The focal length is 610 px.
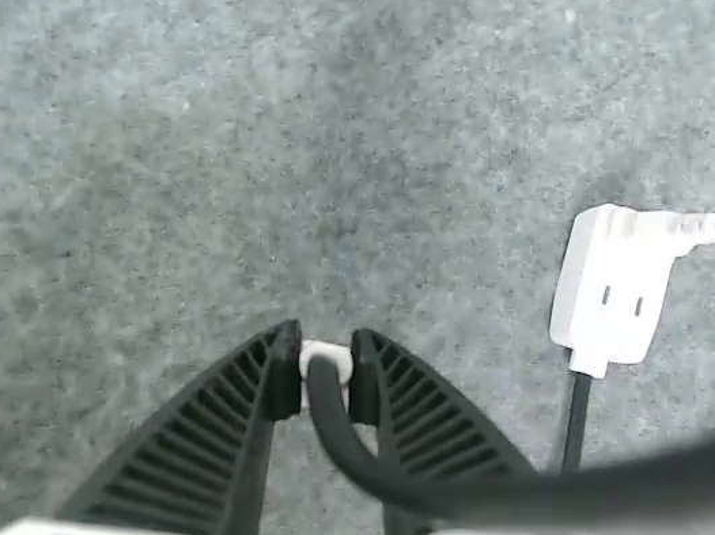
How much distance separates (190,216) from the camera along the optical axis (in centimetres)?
20.6

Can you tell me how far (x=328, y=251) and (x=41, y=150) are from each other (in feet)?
0.33

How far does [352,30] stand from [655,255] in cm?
13.2

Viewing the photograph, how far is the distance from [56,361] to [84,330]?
12mm

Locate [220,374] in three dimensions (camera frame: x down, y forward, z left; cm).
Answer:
(1.9, 11.2, 2.5)

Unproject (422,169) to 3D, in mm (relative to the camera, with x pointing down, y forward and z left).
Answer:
(-36, 220, -23)

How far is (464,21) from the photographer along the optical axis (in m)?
0.23

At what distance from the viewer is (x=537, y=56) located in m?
0.23

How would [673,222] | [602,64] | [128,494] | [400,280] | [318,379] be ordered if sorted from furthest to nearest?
[602,64] → [400,280] → [673,222] → [318,379] → [128,494]

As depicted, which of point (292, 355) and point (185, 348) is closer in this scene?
point (292, 355)

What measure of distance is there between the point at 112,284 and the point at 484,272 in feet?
0.41

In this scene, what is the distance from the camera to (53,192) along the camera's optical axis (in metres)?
0.20

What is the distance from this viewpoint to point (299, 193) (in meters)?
0.21

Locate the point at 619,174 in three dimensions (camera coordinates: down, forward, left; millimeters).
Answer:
(-36, 232, -100)

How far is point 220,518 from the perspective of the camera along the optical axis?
0.08 m

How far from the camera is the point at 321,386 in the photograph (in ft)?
0.39

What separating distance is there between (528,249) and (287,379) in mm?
130

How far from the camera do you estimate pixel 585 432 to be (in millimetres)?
214

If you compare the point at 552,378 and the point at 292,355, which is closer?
the point at 292,355

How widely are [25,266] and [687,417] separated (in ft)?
0.76

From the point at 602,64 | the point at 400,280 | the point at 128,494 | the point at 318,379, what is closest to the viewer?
the point at 128,494

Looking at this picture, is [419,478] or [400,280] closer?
[419,478]

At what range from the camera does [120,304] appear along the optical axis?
0.20 m
